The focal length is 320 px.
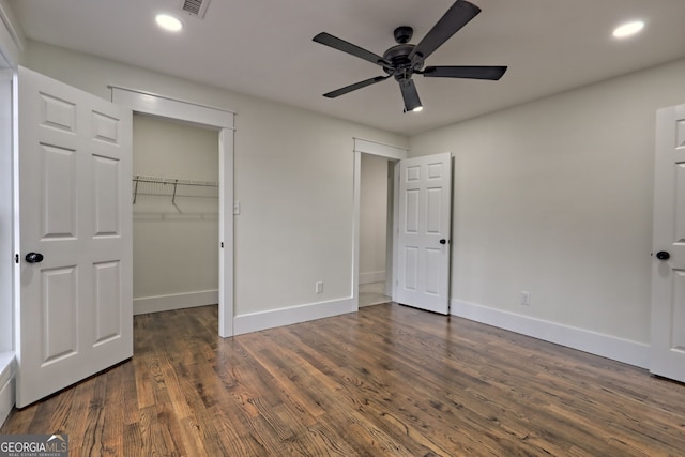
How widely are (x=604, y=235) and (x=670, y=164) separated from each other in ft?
2.38

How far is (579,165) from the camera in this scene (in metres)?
3.01

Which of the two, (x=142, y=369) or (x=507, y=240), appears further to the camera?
(x=507, y=240)

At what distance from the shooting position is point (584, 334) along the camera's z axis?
116 inches

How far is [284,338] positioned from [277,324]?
36cm

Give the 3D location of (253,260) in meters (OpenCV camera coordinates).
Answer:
(-0.95, 0.34, 3.35)

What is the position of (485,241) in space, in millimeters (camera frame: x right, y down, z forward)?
(1703, 153, 3771)

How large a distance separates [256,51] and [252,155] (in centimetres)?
110

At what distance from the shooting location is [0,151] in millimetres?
1984

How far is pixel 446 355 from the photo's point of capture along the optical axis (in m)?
2.79

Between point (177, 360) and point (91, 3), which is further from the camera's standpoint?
point (177, 360)

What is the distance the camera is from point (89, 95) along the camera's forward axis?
227 cm

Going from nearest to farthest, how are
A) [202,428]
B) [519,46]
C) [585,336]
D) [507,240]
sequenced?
[202,428], [519,46], [585,336], [507,240]

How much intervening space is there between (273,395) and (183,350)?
119 cm

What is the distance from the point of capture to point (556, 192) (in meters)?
3.17

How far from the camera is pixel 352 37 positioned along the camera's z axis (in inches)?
88.4

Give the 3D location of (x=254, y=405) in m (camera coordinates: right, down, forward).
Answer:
(-0.56, 1.12, 2.00)

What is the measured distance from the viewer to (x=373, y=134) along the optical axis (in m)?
4.31

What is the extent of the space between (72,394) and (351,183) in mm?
3260

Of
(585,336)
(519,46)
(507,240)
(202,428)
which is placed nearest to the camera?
(202,428)

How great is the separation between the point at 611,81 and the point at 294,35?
277cm

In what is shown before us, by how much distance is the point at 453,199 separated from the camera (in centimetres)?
412

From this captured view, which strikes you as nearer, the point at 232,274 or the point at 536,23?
the point at 536,23
